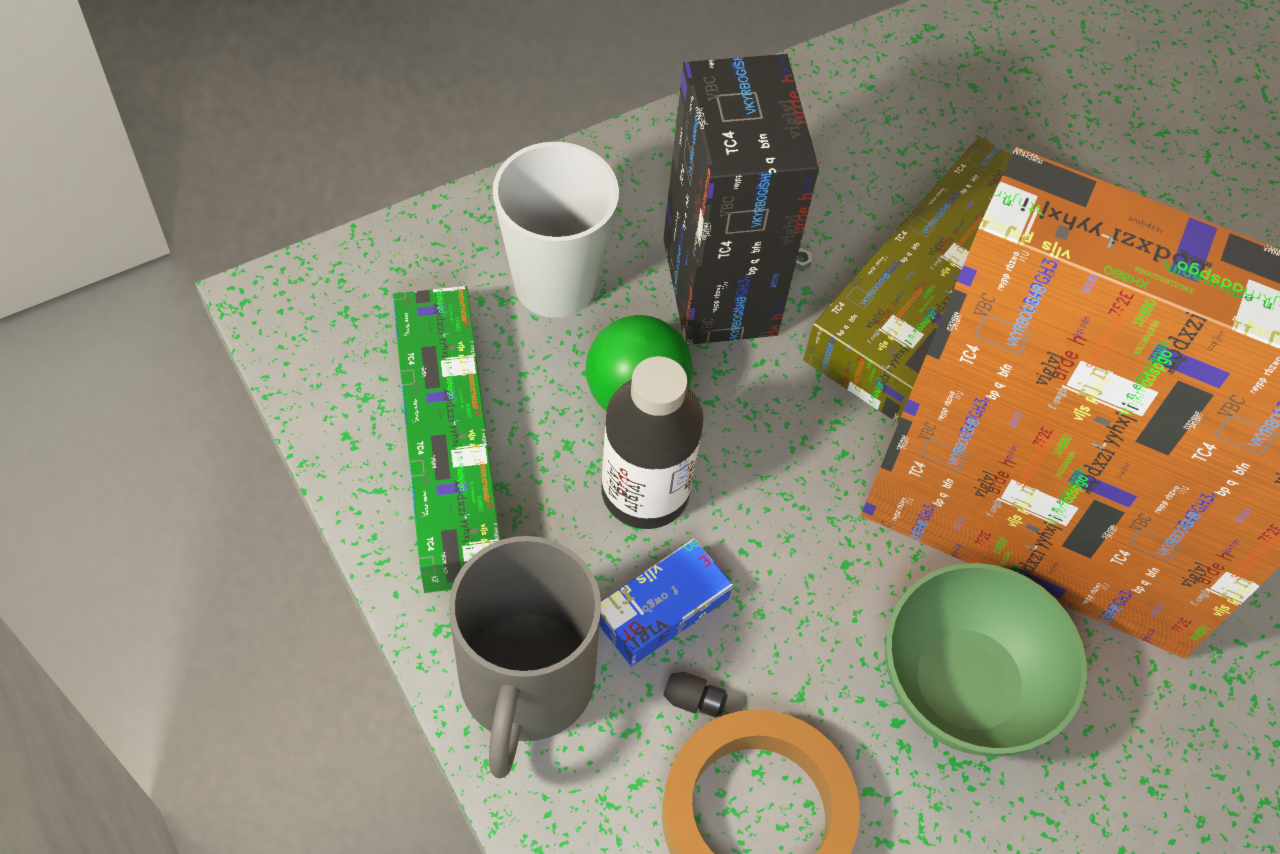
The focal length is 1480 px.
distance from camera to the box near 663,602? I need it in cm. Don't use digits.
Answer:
eighty-six centimetres
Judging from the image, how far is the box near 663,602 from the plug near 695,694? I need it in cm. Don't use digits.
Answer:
six centimetres
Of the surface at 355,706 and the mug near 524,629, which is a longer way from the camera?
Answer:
the surface at 355,706
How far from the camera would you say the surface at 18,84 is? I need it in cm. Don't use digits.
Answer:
one hundred seventy-two centimetres
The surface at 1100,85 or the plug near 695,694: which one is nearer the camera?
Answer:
the plug near 695,694
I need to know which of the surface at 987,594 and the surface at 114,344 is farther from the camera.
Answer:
the surface at 114,344
